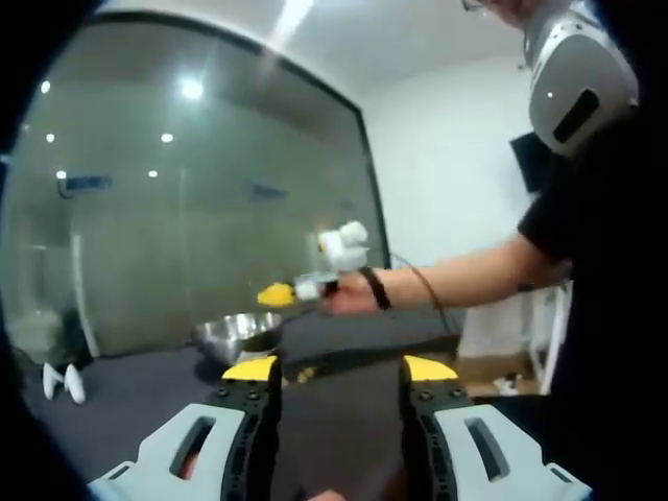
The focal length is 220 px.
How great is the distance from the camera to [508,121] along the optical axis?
1.03 meters

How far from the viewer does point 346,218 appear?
1400mm

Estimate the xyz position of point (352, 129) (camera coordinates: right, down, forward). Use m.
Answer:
(0.100, -1.028, 1.630)

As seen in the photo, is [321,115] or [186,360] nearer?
[186,360]

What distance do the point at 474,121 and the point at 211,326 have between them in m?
1.90

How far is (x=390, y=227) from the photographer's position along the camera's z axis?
5.702ft

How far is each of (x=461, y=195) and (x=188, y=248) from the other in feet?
5.34

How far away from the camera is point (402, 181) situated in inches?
64.28

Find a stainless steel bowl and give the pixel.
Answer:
(238, 336)

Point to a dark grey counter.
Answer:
(146, 390)

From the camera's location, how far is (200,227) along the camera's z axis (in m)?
0.70

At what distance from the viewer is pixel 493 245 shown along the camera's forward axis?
1263mm

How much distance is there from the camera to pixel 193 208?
2.212ft

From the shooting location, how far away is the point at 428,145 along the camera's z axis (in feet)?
4.79

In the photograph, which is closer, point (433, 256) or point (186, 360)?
point (186, 360)

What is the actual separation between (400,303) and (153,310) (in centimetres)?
73.3

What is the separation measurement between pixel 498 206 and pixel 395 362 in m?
1.41

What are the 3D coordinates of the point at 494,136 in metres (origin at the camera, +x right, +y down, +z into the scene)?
(1.108, -0.848, 1.135)

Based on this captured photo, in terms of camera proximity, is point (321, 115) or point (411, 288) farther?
point (321, 115)
